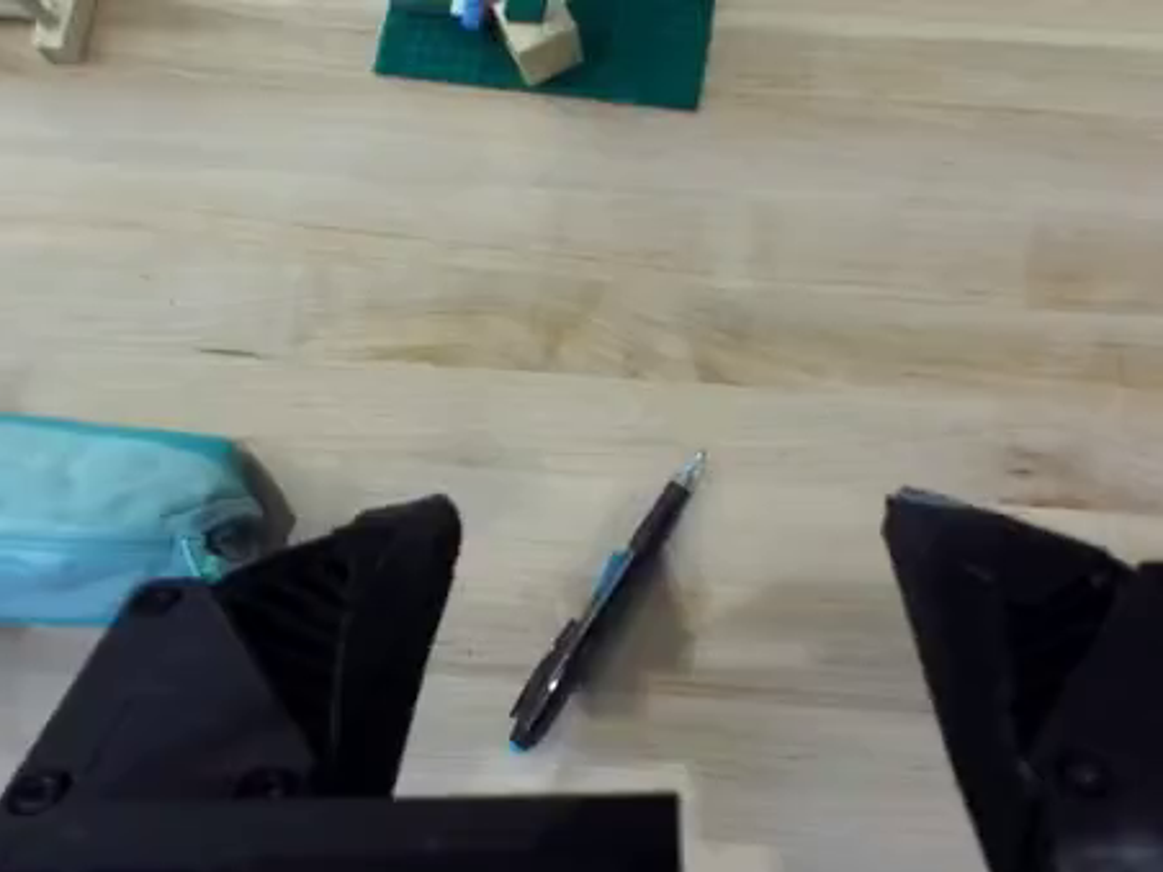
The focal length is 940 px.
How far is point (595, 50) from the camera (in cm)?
45.7
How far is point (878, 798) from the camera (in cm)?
38.1
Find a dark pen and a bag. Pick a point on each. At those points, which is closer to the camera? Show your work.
Dark pen: pixel (564, 664), depth ≈ 38.8 cm
Bag: pixel (11, 515), depth ≈ 33.3 cm
Comparison: 33.3 < 38.8
Answer: bag
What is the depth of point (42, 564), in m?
0.339
